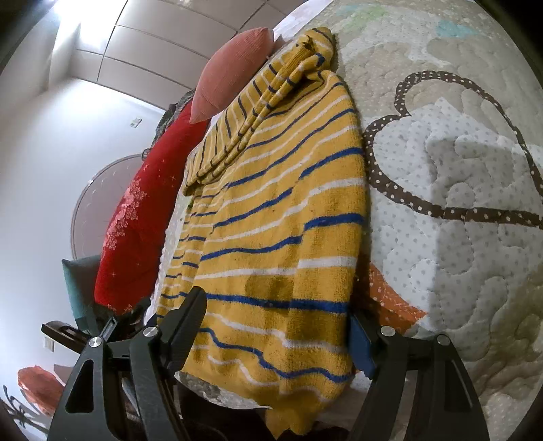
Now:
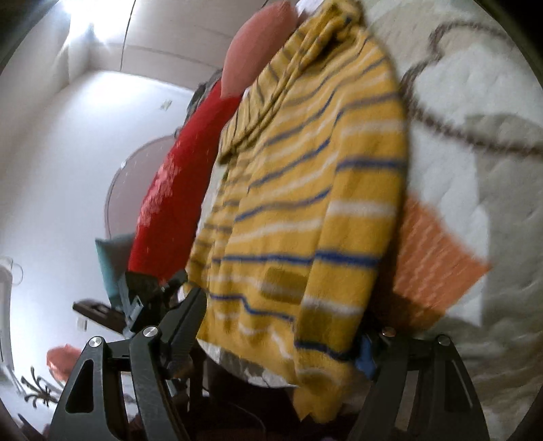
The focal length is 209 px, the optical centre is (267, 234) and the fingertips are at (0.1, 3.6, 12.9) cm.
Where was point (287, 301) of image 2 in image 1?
[251, 337]
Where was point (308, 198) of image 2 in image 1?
[269, 246]
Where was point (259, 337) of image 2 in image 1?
[228, 367]
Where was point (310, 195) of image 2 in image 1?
[270, 244]
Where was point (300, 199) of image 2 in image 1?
[262, 246]
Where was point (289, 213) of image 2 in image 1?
[251, 259]
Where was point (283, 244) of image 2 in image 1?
[247, 287]
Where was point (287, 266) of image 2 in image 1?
[252, 307]
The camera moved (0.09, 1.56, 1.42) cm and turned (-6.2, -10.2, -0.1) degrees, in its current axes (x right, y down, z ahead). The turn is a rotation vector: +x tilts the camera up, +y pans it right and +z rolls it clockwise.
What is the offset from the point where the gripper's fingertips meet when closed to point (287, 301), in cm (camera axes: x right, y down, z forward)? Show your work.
Match in image 1: (251, 337)
Lens distortion: too large to triangulate
Estimated depth ≈ 11.4 cm
Right of the camera = (x - centre x) × depth / focal length = (287 - 267) × 11.4 / 209 = 1.1 cm
Down from the camera = (y - centre y) × depth / focal length = (301 - 234) × 11.4 / 209 = 3.7 cm
From the fingertips = (right, down, depth) - fingertips = (1.1, 3.7, 11.4) - (0.1, 3.6, 12.9) = (1.0, 0.1, -1.5) cm
Is that point where the fingertips would close? yes
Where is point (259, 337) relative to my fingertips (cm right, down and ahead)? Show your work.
Match in image 1: (228, 367)
Lens distortion: too large to triangulate
Estimated depth ≈ 13.1 cm
Right of the camera ≈ -0.5 cm
Down from the camera ≈ 7.1 cm
From the fingertips = (right, down, depth) - fingertips = (-0.5, 7.1, 13.1) - (0.1, 3.6, 12.9) = (-0.6, 3.5, 0.2) cm
Is that point where the fingertips would close? no
